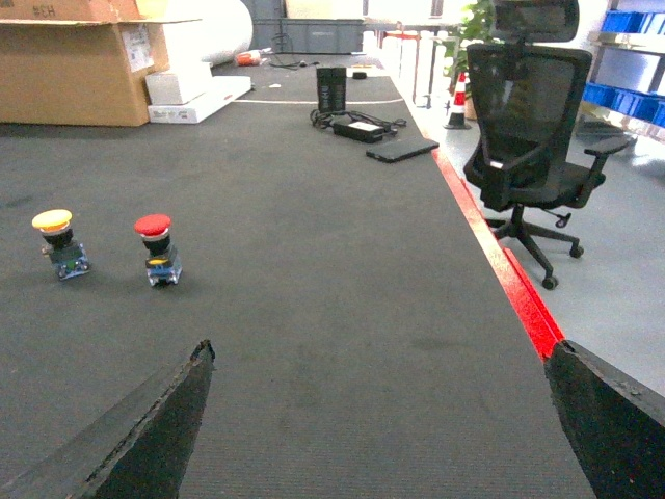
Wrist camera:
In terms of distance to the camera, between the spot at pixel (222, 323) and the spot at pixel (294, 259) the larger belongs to the spot at pixel (294, 259).
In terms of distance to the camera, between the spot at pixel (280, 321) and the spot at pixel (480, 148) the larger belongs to the spot at pixel (480, 148).
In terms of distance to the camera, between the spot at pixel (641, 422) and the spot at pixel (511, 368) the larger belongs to the spot at pixel (511, 368).
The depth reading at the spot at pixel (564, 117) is 1.52 meters.
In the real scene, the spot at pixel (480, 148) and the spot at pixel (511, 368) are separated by 1.67 meters, point to point.
